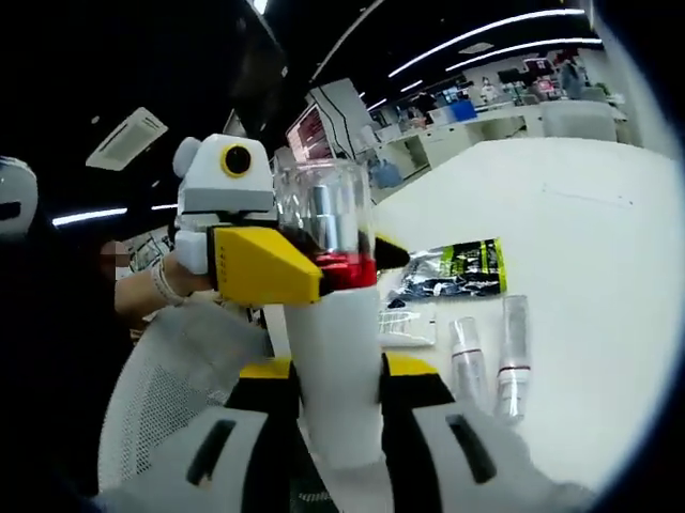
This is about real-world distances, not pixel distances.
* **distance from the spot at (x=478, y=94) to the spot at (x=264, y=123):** 5.03 metres
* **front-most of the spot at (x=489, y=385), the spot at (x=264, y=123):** The spot at (x=489, y=385)
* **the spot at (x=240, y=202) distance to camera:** 0.16 metres
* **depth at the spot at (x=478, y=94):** 3.15 metres
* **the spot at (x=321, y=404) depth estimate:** 0.08 metres
